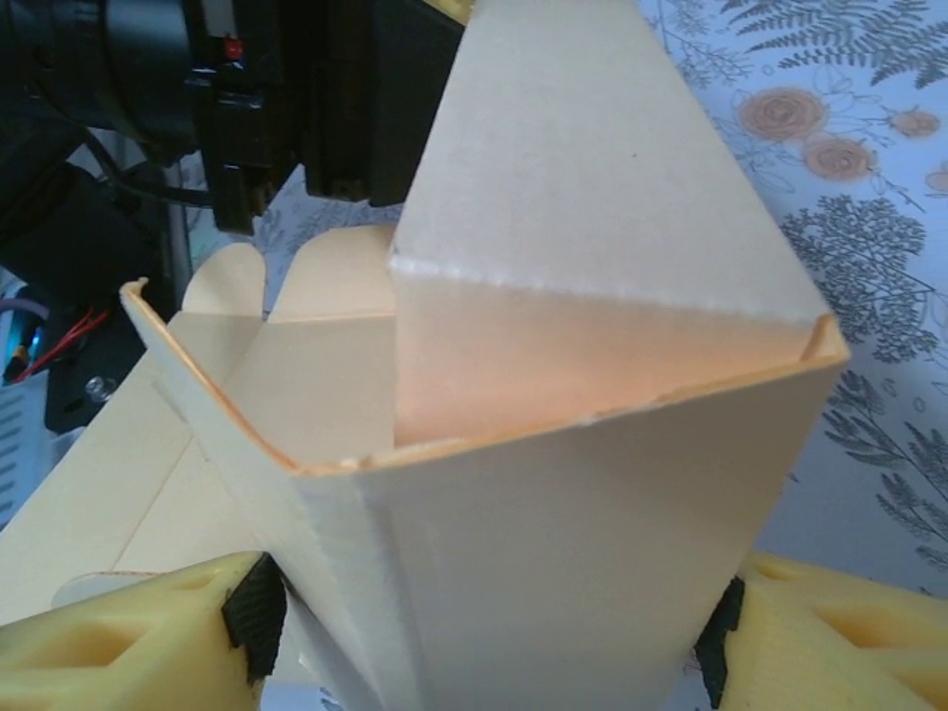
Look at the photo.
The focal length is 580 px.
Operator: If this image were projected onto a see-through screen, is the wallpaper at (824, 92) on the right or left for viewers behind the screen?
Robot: left
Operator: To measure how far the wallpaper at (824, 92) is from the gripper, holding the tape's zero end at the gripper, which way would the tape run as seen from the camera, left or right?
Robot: right
